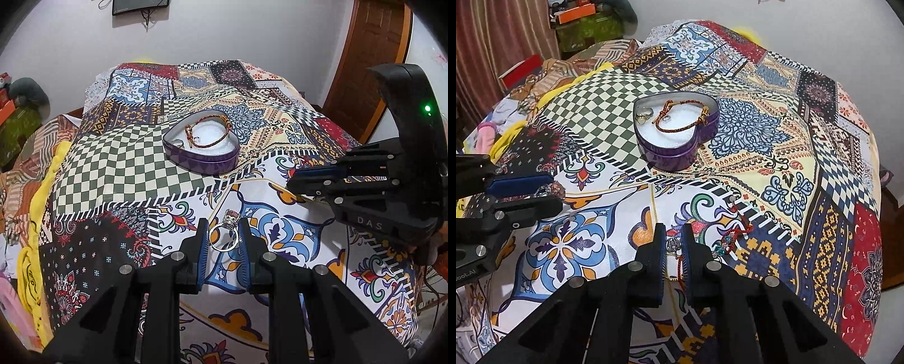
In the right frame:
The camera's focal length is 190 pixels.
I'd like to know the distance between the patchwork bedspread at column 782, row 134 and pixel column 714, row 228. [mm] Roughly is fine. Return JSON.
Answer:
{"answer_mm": 166}
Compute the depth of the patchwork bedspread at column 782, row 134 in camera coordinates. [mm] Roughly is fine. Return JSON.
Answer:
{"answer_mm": 212}
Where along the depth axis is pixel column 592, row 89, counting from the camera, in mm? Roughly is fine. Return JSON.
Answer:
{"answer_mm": 259}
